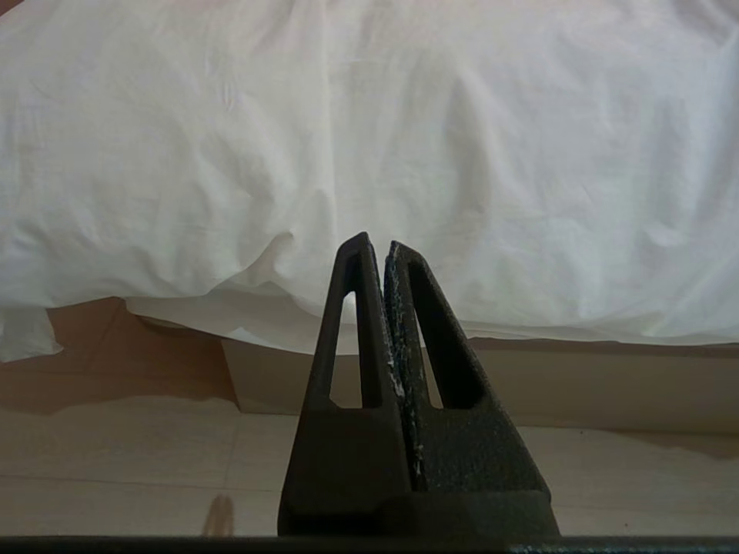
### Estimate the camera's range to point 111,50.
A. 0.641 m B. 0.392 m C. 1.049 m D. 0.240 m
B

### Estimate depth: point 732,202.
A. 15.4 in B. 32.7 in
A

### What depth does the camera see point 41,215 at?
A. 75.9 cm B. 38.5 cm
B

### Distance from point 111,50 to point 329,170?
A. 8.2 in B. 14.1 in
A

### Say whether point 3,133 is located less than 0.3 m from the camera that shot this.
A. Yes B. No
B

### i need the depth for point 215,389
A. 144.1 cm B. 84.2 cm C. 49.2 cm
B

